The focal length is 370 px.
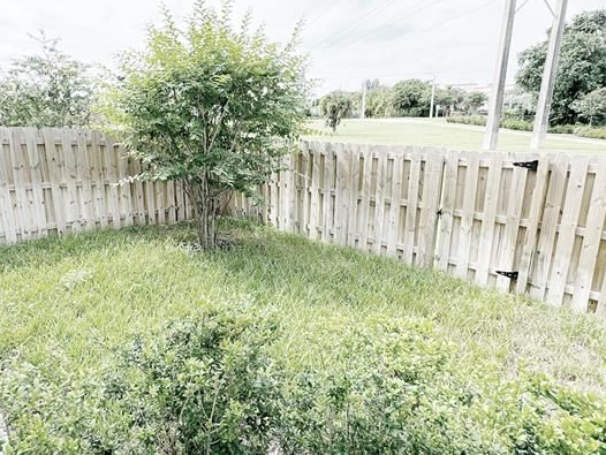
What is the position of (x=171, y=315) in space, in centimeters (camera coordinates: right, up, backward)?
(-107, -69, -285)

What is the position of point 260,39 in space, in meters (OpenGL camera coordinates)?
(-0.51, 2.18, -4.08)

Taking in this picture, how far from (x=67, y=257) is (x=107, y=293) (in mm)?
1169

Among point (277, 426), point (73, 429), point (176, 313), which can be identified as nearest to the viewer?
point (73, 429)

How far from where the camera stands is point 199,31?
387 centimetres

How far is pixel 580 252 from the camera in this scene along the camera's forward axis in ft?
11.5

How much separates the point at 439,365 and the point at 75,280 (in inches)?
126

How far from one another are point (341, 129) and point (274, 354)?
16.8 meters

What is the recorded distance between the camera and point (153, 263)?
3848mm

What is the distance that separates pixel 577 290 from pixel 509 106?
19.1 meters

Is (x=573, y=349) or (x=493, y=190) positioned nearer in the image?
(x=573, y=349)

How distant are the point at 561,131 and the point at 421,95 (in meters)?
6.66

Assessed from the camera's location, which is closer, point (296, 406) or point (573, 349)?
point (296, 406)

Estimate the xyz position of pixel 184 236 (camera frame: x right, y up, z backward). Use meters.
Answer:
(-1.66, -0.12, -4.92)

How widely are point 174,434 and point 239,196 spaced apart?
479 centimetres

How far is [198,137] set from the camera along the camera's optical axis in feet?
13.5

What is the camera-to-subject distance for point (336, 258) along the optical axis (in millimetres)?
4394

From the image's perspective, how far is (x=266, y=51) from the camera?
13.6ft

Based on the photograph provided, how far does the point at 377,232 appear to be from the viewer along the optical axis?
463 centimetres

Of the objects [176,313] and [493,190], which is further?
[493,190]

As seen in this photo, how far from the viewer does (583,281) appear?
349 cm

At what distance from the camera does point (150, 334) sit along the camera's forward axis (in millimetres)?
1617

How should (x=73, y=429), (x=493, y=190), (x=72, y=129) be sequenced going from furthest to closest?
(x=72, y=129)
(x=493, y=190)
(x=73, y=429)
